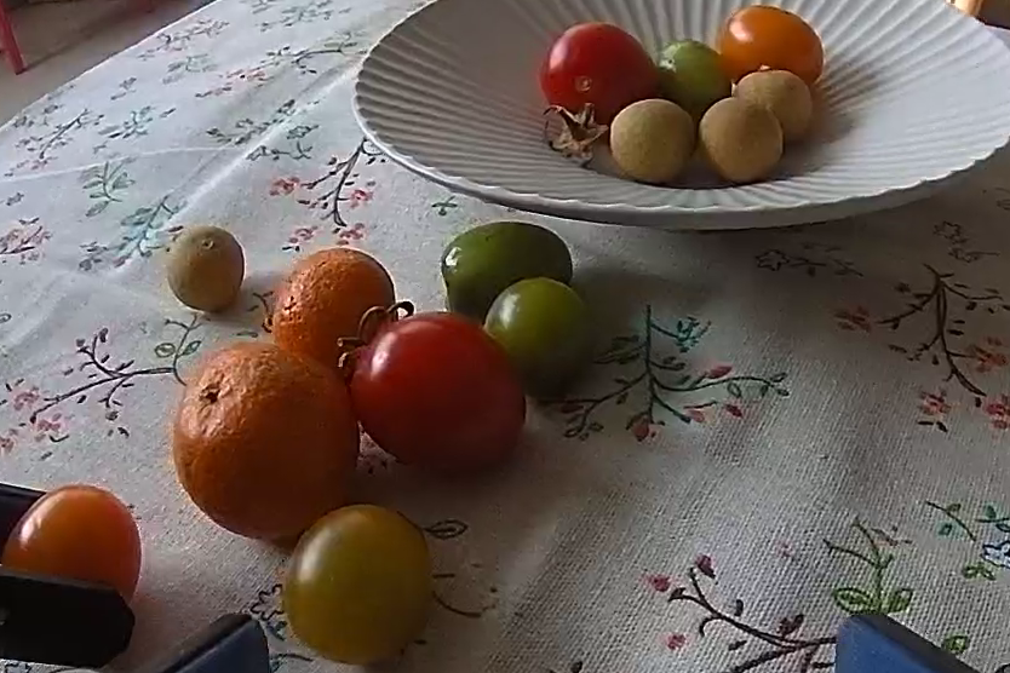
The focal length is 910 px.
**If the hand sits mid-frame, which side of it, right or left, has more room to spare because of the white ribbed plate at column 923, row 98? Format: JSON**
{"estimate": "left"}

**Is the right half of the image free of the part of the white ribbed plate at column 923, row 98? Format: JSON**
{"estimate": "no"}

